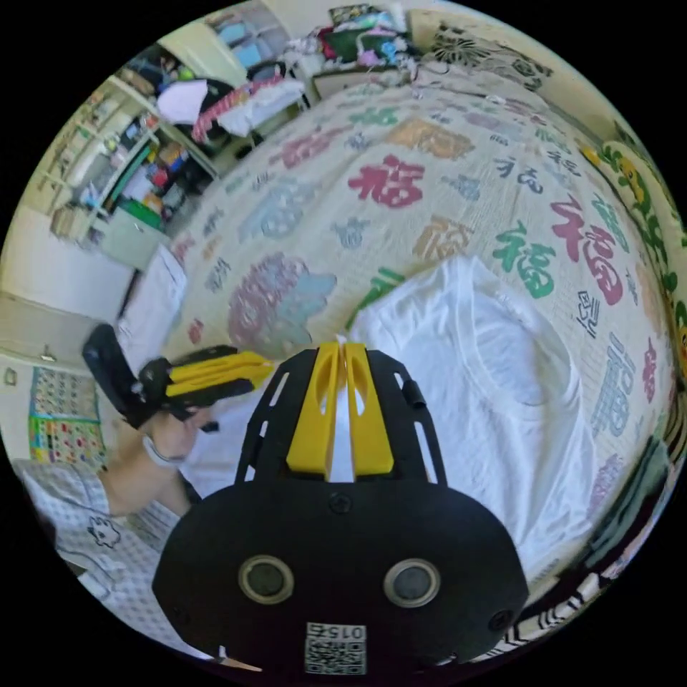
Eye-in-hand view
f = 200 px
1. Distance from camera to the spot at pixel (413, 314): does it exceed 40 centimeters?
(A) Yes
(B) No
(B) No
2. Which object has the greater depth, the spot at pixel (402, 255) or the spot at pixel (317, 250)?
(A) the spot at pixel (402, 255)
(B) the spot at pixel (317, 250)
(B) the spot at pixel (317, 250)
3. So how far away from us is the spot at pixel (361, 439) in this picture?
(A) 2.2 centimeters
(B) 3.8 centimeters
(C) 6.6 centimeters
(C) 6.6 centimeters
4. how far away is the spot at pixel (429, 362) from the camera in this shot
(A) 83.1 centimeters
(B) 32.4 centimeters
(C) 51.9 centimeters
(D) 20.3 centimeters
(D) 20.3 centimeters
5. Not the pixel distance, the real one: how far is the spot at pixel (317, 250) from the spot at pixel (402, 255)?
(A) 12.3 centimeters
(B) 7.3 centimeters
(A) 12.3 centimeters
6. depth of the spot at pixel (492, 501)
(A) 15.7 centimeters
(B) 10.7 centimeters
(A) 15.7 centimeters
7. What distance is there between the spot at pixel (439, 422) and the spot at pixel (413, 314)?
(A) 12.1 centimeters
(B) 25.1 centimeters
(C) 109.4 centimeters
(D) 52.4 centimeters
(A) 12.1 centimeters
